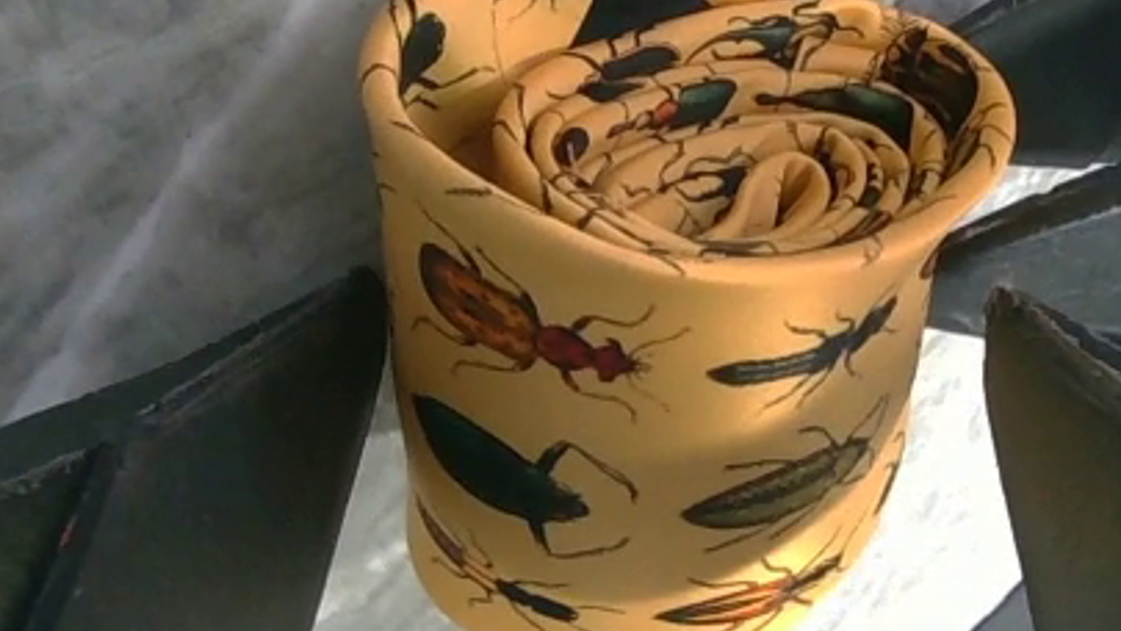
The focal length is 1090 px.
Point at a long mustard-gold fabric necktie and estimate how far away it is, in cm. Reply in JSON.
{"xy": [673, 186], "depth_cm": 13.5}
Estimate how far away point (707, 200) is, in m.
0.135
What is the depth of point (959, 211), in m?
0.126
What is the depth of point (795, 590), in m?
0.136
